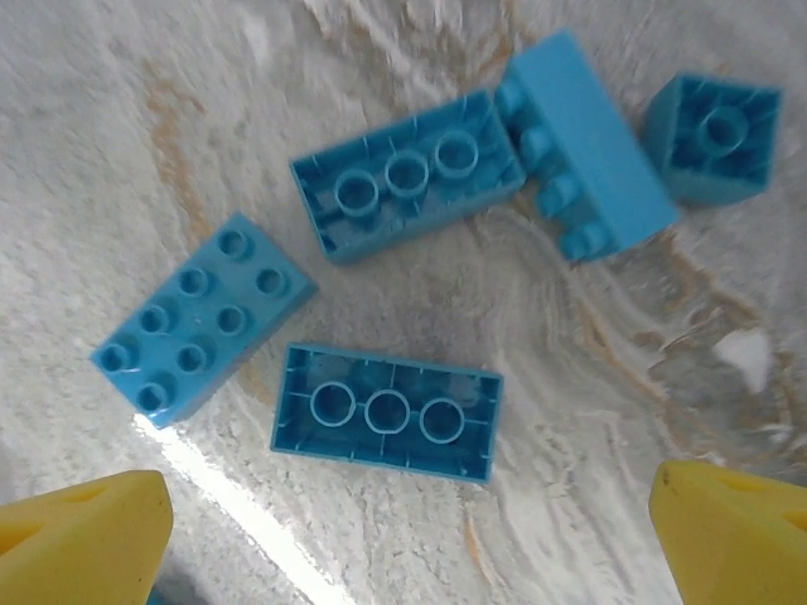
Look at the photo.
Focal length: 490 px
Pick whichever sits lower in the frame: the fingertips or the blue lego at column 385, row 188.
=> The fingertips
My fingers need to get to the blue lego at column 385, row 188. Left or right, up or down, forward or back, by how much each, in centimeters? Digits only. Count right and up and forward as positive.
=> -0.7, 3.8, 8.7
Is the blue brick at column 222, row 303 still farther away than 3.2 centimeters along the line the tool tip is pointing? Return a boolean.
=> True
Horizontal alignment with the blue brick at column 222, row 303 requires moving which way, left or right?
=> left
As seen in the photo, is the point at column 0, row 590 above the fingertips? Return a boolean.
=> False
